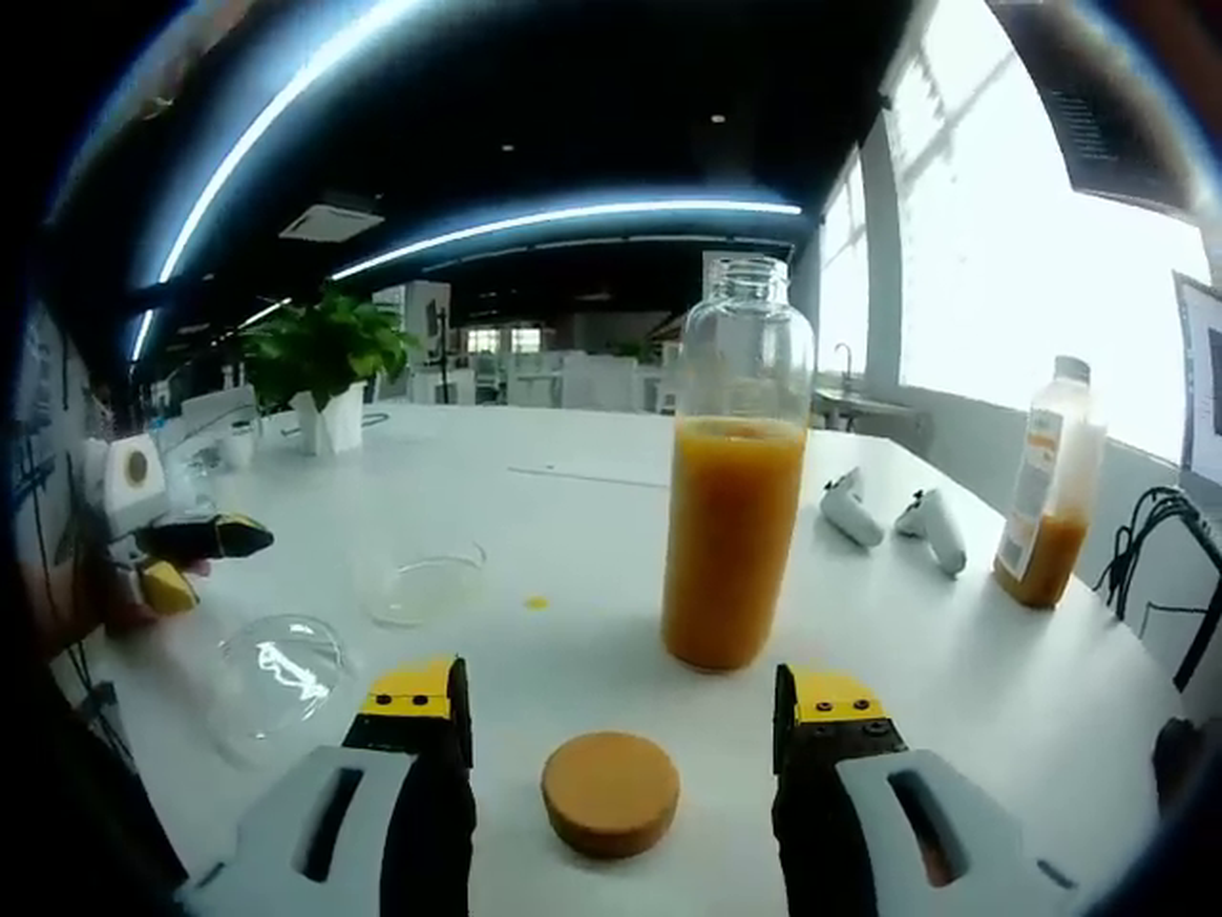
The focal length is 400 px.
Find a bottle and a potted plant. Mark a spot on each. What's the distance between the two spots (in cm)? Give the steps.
Bottle: pixel (749, 344), depth ≈ 16.1 cm
Potted plant: pixel (312, 358), depth ≈ 51.3 cm
Gap across the image ≈ 61.6 cm
Depth gap = 51.3 - 16.1 = 35.2 cm
Distance = √(gap across the image² + depth gap²) = √(61.6² + 35.2²) = 70.9 cm
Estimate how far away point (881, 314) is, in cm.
195.5
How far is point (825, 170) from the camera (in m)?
2.495
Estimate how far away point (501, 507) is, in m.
0.425
